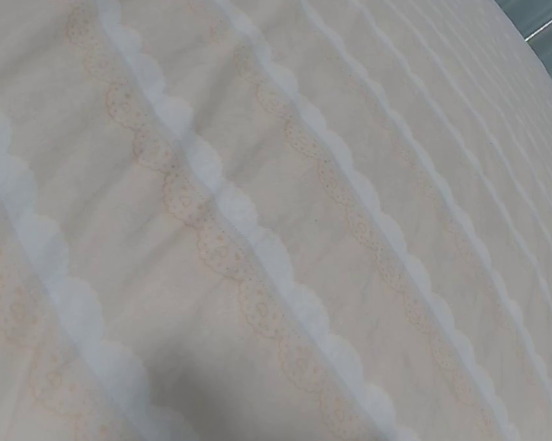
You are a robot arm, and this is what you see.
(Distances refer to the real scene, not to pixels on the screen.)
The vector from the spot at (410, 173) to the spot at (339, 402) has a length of 157 millimeters.
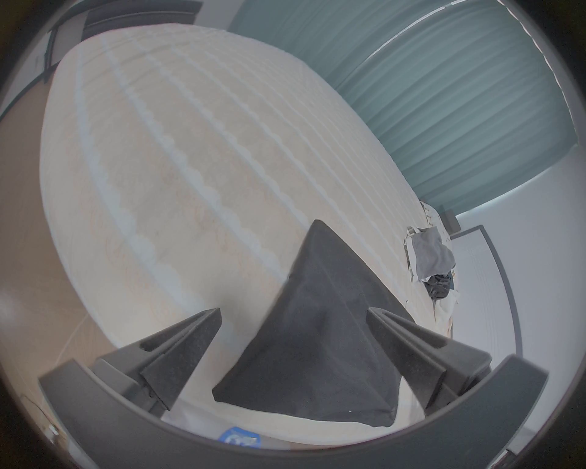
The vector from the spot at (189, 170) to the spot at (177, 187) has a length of 24 millimeters.
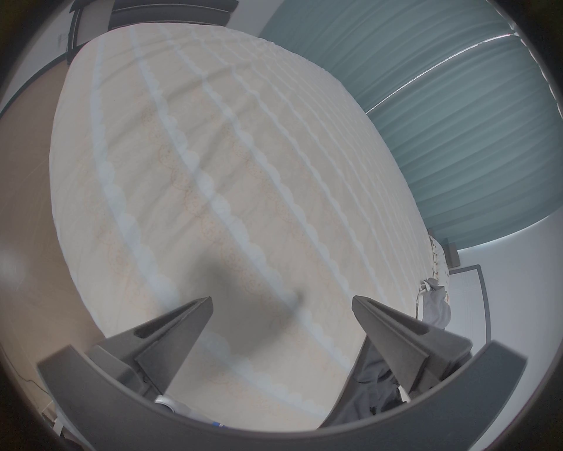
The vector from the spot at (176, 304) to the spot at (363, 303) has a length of 127 millimeters.
